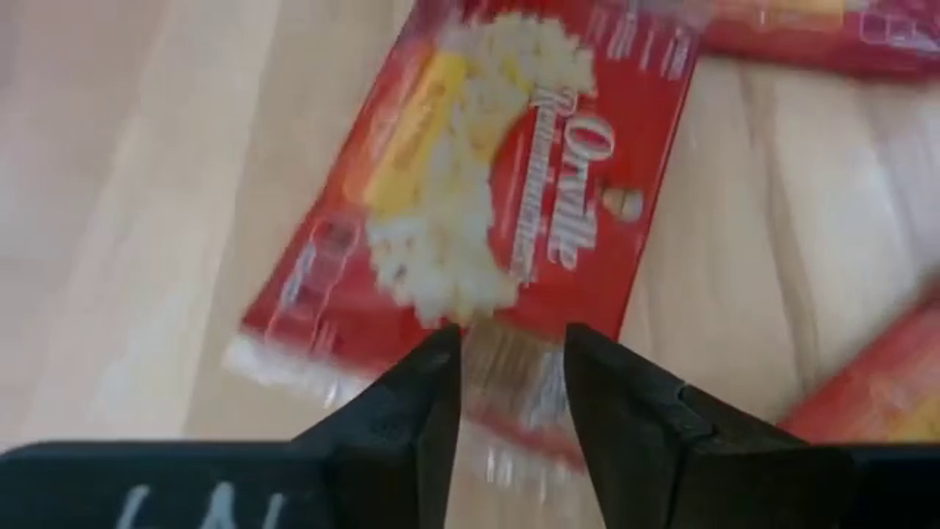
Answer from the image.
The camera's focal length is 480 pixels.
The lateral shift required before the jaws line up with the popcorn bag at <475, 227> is 1 centimetre to the left.
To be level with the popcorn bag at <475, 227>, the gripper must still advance 4 centimetres.
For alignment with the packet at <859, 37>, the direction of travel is right.
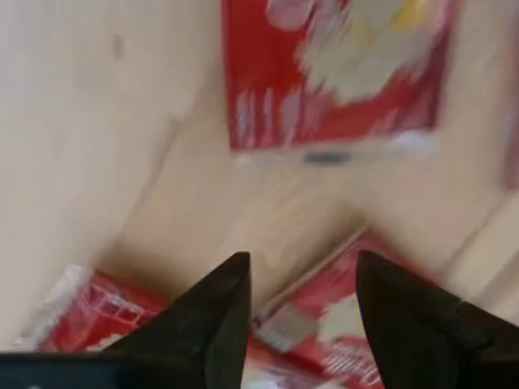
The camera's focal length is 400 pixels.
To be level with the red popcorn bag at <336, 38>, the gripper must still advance 8 centimetres.
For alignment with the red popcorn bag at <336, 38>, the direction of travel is right.
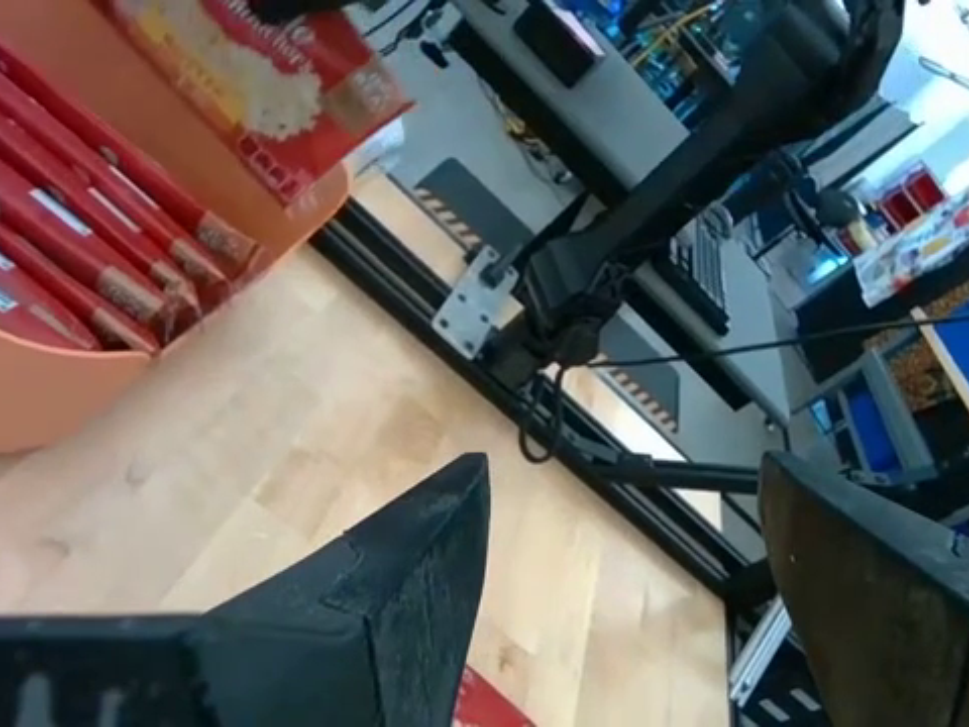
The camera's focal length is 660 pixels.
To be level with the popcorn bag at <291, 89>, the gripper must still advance 28 centimetres.
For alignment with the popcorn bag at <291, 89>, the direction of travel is left.
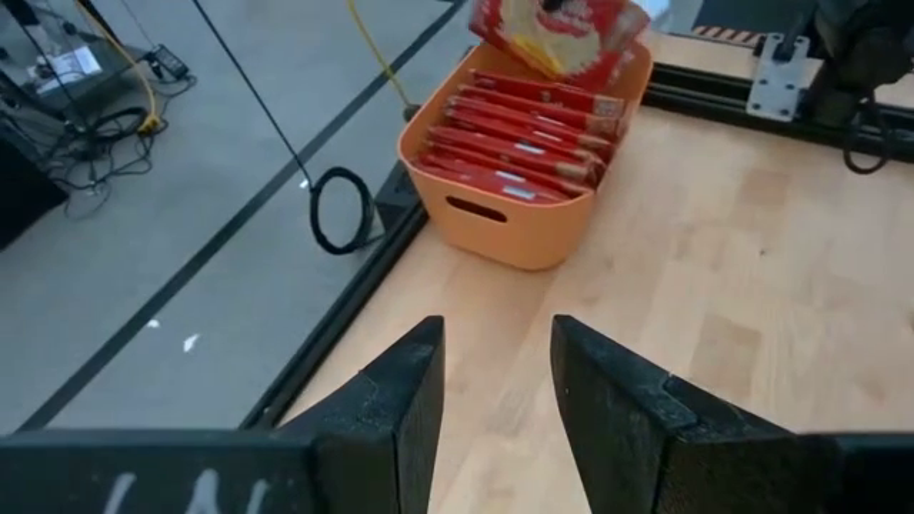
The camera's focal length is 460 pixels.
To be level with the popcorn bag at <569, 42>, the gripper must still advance 40 centimetres.
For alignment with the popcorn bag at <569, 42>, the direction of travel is right.
